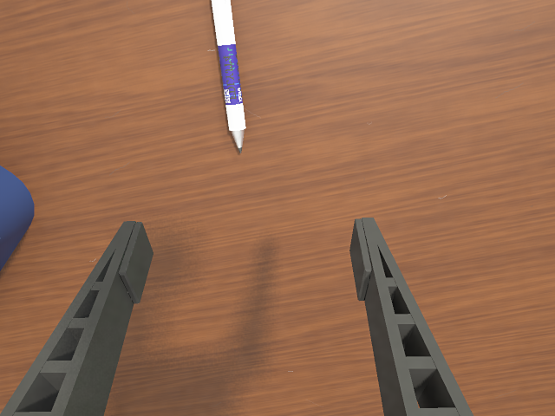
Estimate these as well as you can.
the spot at (246,237) behind the spot at (261,45) (depth) ... 4.2 centimeters
the pen @ (229,68) camera depth ... 20.3 centimeters
closer: the spot at (349,119) or the spot at (462,268) ... the spot at (349,119)
the spot at (207,263) range from camera ... 25.7 centimeters
the spot at (355,295) camera depth ... 26.5 centimeters
